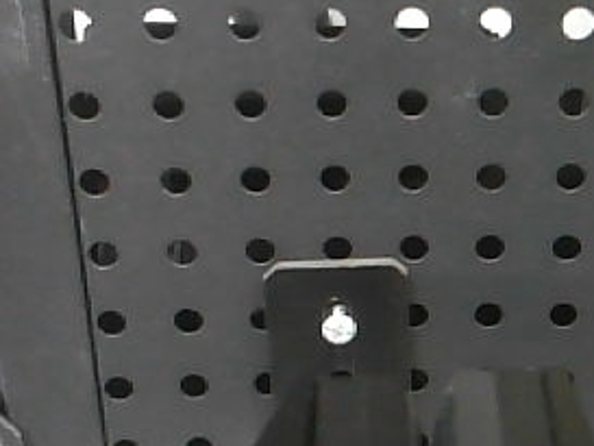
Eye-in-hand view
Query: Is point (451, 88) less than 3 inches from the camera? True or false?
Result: false
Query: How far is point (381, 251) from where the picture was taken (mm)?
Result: Approximately 219 millimeters.
